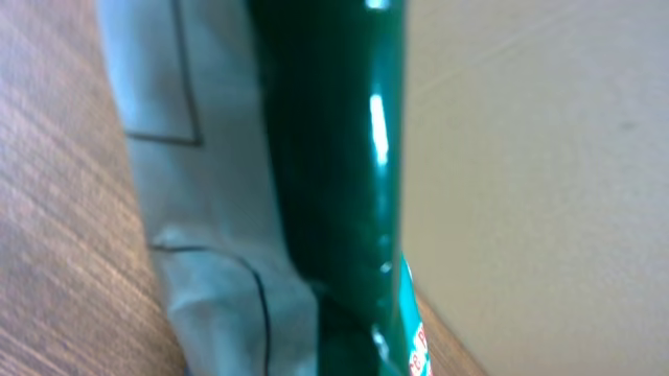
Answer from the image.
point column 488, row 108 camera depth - 21 cm
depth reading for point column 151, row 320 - 17 cm
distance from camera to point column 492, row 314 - 32 cm
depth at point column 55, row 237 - 15 cm
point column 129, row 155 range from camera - 18 cm
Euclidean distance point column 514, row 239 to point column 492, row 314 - 10 cm
